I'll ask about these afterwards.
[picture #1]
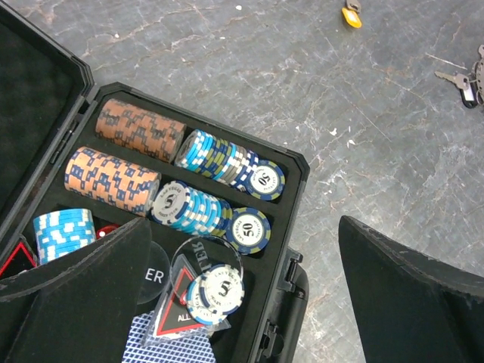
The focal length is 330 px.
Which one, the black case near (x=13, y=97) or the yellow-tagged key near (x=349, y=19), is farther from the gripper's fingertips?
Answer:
the yellow-tagged key
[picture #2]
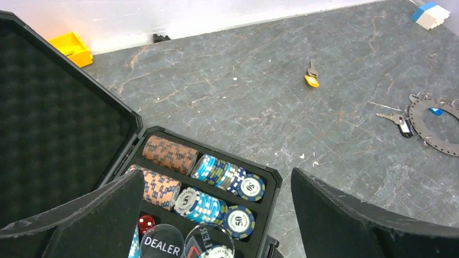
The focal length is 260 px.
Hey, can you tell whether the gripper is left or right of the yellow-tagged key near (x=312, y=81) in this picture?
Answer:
left
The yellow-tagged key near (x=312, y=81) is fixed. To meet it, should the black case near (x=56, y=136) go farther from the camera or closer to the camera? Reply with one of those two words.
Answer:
farther
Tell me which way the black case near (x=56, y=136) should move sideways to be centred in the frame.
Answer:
right
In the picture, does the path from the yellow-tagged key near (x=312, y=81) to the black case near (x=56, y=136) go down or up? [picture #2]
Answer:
down
